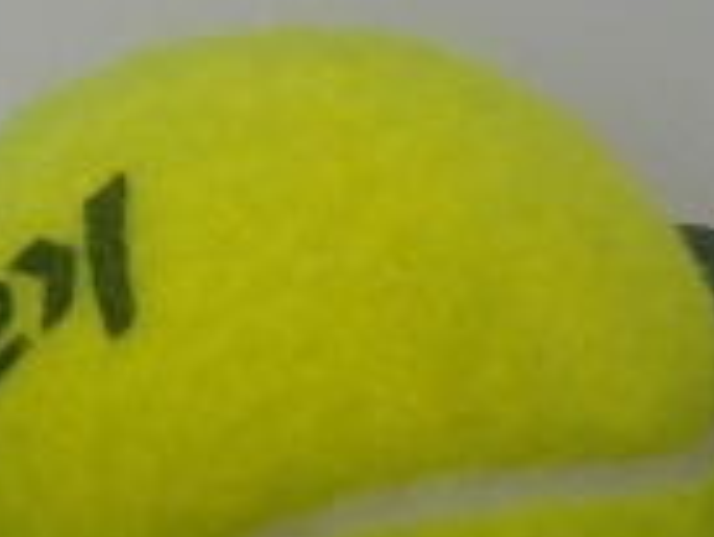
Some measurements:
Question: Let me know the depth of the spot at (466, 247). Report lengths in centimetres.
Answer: 6.8 centimetres

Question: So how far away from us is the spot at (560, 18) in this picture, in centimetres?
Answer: 22.8 centimetres

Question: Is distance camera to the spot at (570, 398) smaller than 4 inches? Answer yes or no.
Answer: yes

